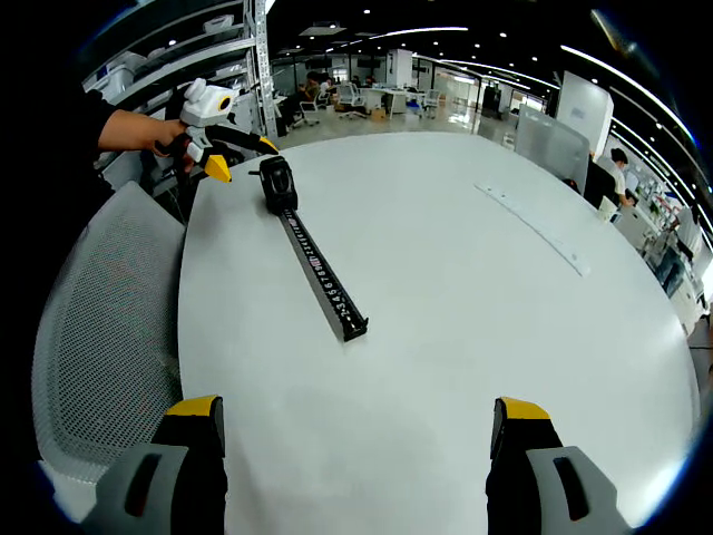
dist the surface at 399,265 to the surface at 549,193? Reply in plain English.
Somewhere around 527 mm.
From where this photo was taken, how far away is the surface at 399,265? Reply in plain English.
Approximately 273 mm.
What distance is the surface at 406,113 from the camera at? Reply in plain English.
Approximately 3736 mm.
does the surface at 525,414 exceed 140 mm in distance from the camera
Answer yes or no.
no
